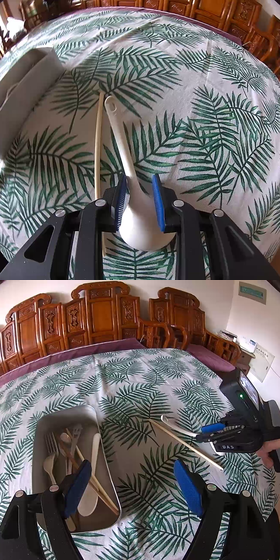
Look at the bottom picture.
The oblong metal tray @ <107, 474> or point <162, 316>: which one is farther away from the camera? Point <162, 316> is more distant.
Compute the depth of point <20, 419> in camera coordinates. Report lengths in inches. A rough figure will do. Approximately 10 inches.
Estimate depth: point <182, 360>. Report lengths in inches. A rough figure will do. Depth: 22 inches.
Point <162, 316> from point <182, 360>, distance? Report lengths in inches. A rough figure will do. Roughly 35 inches in a straight line.
